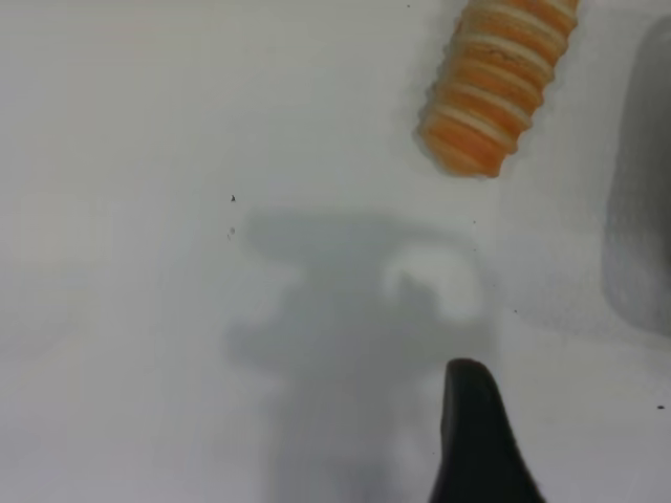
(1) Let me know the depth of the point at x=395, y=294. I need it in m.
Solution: 0.405 metres
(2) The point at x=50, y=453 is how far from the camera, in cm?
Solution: 41.3 centimetres
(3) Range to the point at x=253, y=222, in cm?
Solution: 40.8 centimetres
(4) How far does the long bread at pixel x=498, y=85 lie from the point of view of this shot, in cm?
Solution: 36.2 centimetres
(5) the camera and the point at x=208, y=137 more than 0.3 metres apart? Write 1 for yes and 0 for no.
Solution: 1
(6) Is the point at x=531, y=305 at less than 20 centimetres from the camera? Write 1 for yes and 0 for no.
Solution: 0
